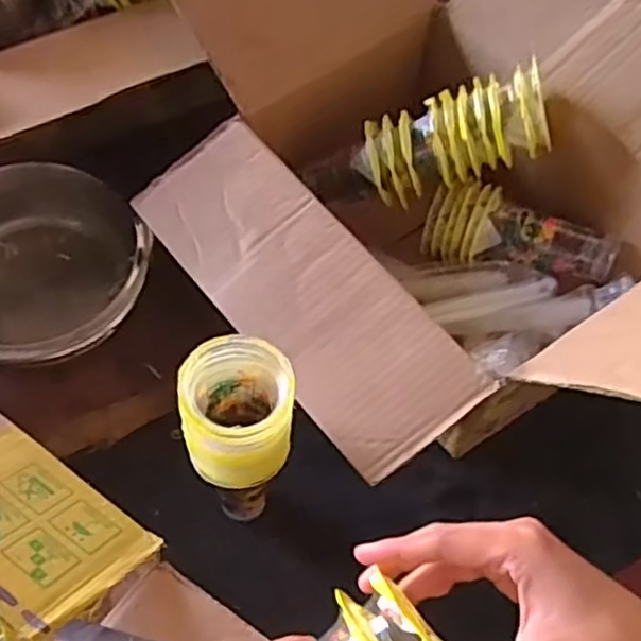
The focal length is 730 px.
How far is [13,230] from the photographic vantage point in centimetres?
71.5

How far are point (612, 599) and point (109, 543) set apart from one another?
298mm

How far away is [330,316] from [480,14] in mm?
347

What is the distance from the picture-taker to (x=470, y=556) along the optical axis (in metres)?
0.314

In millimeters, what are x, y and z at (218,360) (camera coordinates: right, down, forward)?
(-71, 30, 490)

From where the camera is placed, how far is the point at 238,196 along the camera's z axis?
653 millimetres

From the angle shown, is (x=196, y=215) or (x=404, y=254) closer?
(x=196, y=215)

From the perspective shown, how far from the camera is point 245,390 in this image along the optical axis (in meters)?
0.513

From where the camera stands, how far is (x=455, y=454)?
0.652 metres

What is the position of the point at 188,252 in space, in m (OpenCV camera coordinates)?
(-0.115, -0.051, 0.636)

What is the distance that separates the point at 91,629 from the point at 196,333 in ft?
1.169

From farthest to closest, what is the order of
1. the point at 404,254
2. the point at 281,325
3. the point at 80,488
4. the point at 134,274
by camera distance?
the point at 404,254 > the point at 134,274 > the point at 281,325 > the point at 80,488

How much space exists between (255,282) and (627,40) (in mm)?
386

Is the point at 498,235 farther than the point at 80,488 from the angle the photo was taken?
Yes

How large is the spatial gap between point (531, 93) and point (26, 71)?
0.437 meters

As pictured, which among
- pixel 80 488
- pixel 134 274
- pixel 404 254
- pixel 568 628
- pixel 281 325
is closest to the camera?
pixel 568 628

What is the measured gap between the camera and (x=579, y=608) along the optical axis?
0.296m

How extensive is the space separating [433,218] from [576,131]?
135 mm

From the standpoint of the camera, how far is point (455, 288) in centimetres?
73.3

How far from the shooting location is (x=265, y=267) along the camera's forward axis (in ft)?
2.030

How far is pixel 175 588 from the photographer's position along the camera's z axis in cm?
44.1

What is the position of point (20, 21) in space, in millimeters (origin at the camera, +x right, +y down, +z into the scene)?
(-300, -280, 779)
